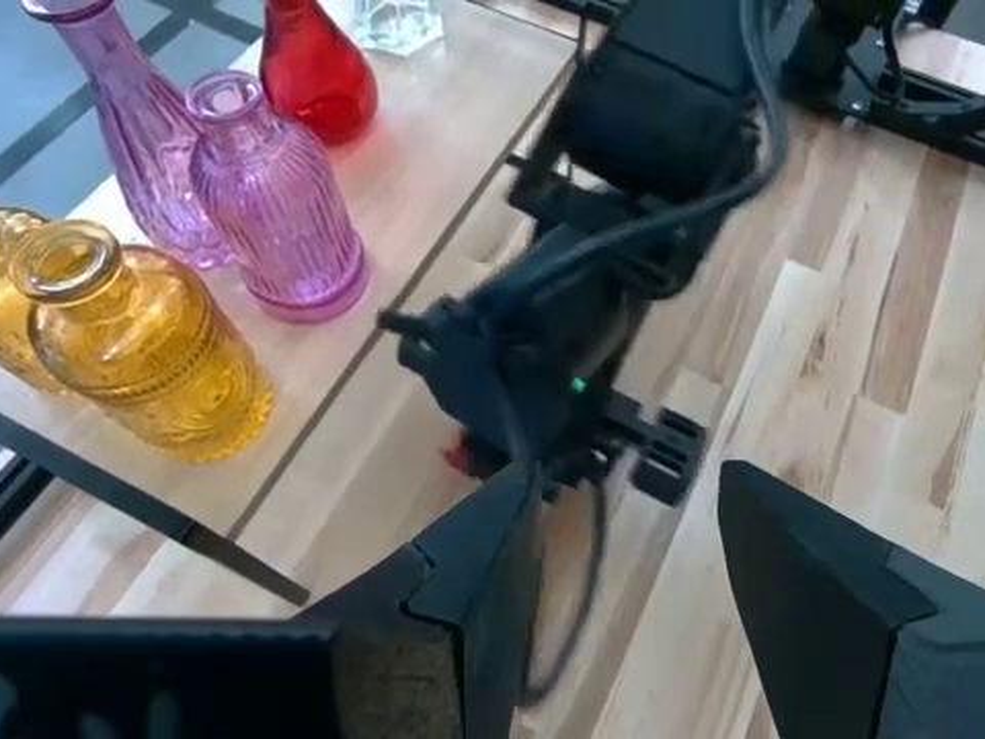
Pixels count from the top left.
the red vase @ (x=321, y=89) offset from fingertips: 16.3 centimetres to the left, 8.1 centimetres up, 32.7 centimetres forward
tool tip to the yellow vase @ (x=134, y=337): 22.2 centimetres
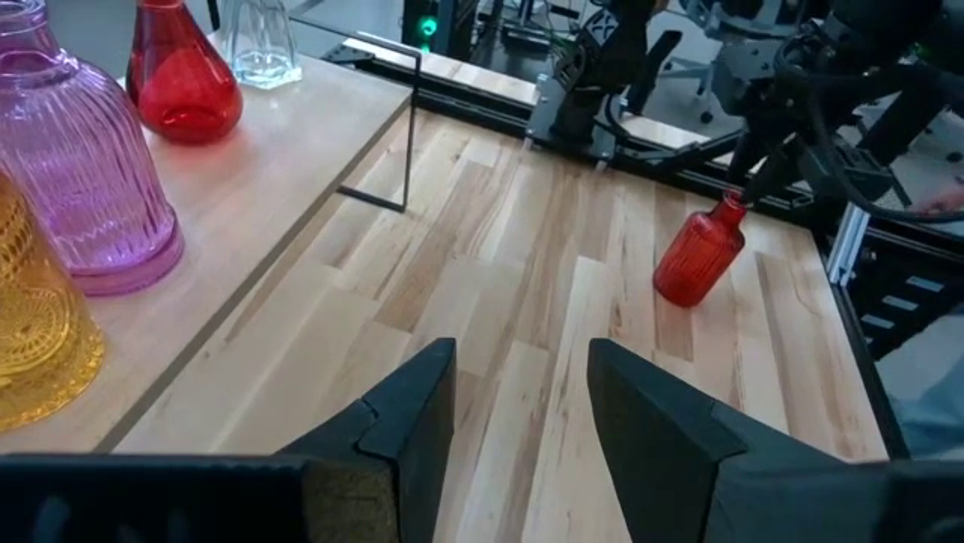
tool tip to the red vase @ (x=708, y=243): 42.5 centimetres
